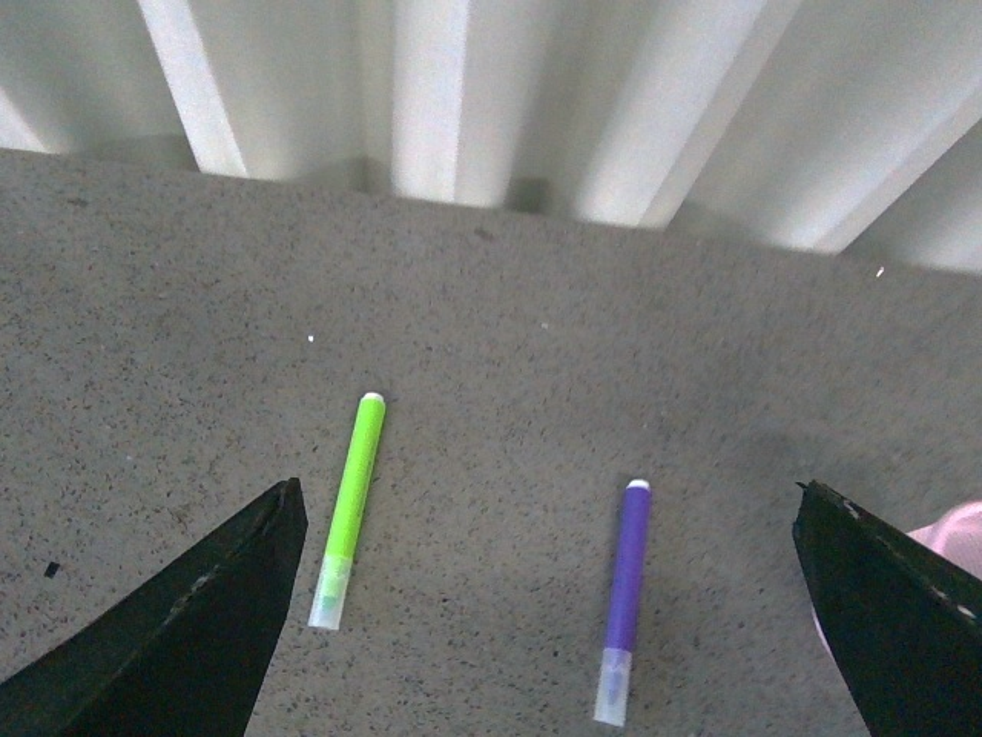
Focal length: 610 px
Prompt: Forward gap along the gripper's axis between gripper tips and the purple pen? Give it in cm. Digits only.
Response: 15.9

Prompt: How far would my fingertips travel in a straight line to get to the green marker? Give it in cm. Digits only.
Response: 25.6

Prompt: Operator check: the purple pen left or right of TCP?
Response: right

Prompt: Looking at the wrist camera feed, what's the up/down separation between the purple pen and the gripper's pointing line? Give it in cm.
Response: 20.6 down

